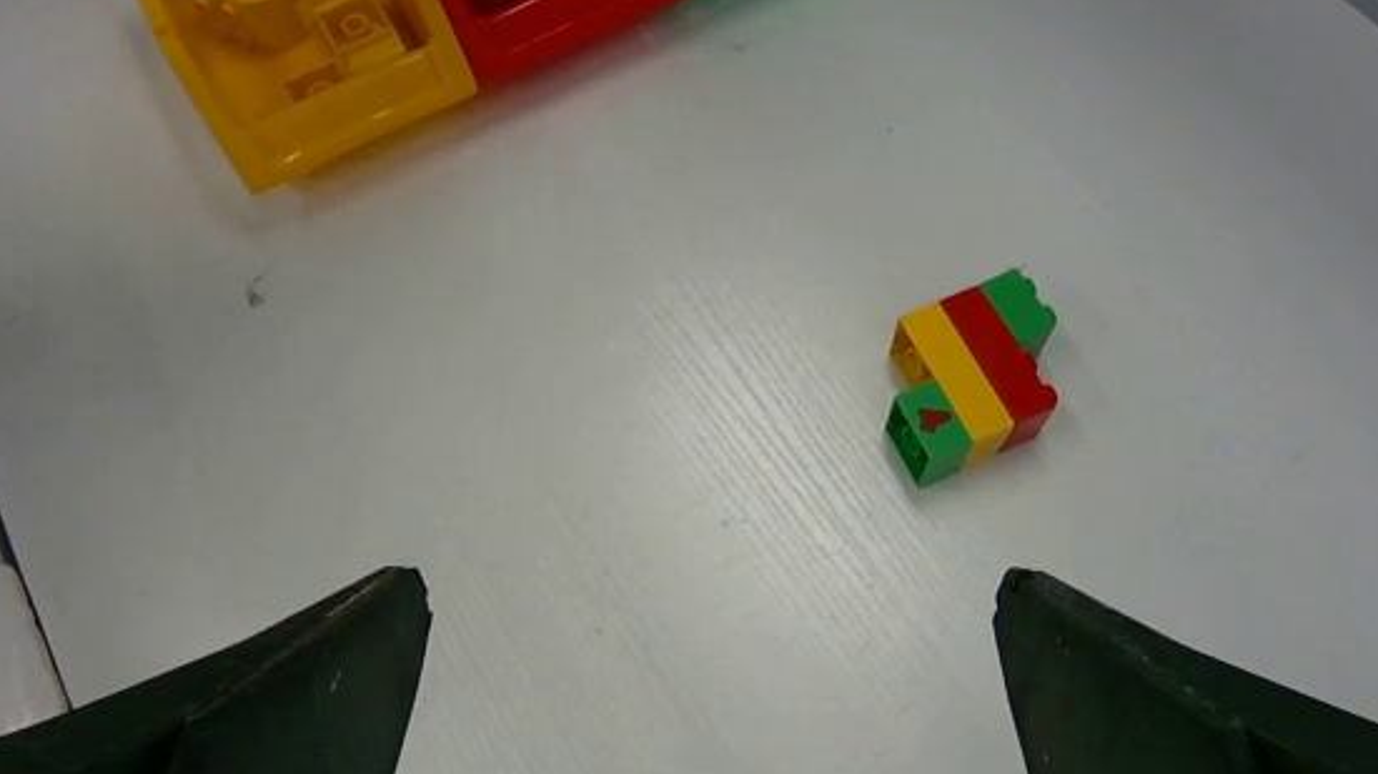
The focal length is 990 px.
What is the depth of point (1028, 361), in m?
0.40
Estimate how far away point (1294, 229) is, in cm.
45.9
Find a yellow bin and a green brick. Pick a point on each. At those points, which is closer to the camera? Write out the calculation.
Yellow bin: at (294, 11), depth ≈ 51.2 cm
Green brick: at (933, 444), depth ≈ 38.9 cm
Compare the depths: 38.9 < 51.2
Answer: green brick
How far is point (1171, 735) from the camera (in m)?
0.09
